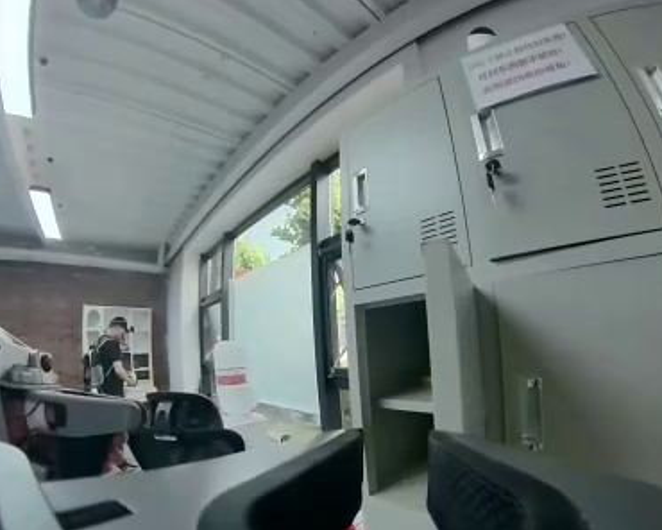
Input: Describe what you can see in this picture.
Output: A tilted view of an indoor room shows grey metal lockers on the right, large windows in the middle, and a person in dark clothes standing near a white shelf in the background on the left.
Input: nearer the camera? the spot at (466, 94) or the spot at (415, 85)
Output: the spot at (466, 94)
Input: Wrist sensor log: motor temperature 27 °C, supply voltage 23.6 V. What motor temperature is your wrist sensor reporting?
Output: My wrist sensor reports a motor temperature of 27 °C.
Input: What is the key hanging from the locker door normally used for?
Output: Locking and unlocking the door
Input: What's the z-distance of the door at (449, 353) from the camera in centimetres?
Output: roughly 15.9 cm
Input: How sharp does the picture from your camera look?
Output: The image is somewhat soft and blurry, with little fine detail.
